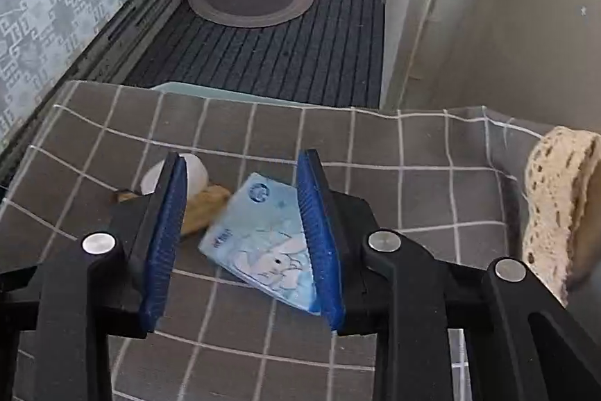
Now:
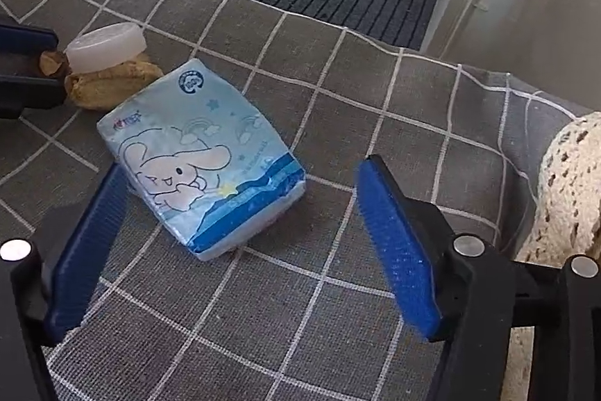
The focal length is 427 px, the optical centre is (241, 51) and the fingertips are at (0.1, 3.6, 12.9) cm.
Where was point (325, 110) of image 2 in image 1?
[359, 180]
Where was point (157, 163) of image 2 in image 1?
[261, 262]
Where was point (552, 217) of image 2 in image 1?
[541, 209]
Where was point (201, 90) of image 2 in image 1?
[269, 197]
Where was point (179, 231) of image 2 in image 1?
[299, 303]
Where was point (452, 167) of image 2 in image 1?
[461, 192]
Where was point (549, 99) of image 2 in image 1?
[520, 125]
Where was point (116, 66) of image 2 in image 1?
[193, 198]
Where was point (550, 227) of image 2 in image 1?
[541, 216]
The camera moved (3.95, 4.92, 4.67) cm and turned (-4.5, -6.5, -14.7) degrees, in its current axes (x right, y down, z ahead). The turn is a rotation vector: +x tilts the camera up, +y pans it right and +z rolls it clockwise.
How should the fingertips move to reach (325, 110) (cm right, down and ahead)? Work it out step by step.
Same point in image 1: (359, 180)
Lens distortion: too large to triangulate
Estimated depth ≈ 18.9 cm
Right of the camera = (x − centre x) × depth ÷ focal length = (325 − 241) × 18.9 ÷ 427 = 3.7 cm
Down from the camera = (y − centre y) × depth ÷ focal length = (110 − 51) × 18.9 ÷ 427 = 2.6 cm
Offset = (right, down, depth) − fingertips = (3.7, 2.6, 18.9) − (0.1, 3.6, 12.9) = (3.6, -1.0, 6.0) cm
If I closed now, would that point be between the fingertips? no
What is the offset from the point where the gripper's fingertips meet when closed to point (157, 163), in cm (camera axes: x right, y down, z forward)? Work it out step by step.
Same point in image 1: (261, 262)
Lens distortion: large, but it mostly cancels out here
Corrected for the turn = (261, 262) rotated by (4.5, 6.5, 14.7) degrees = (259, 227)
Shift in x = 259 − 157 = 102 px
Pixels from centre = 259 − 241 = 18 px
Depth = (focal length × move right − pixels from centre × move ahead) ÷ shift = (427 × 3.95 − 18 × 4.67) ÷ 102 = (1686.65 − 84.06) ÷ 102 = 1602.59 ÷ 102 = 15.7 cm
Right of the camera ≈ -3.2 cm
Down from the camera ≈ 4.3 cm
Offset = (right, down, depth) − fingertips = (-3.2, 4.3, 15.7) − (0.1, 3.6, 12.9) = (-3.3, 0.7, 2.8) cm
If I closed now, would that point be between the fingertips? no
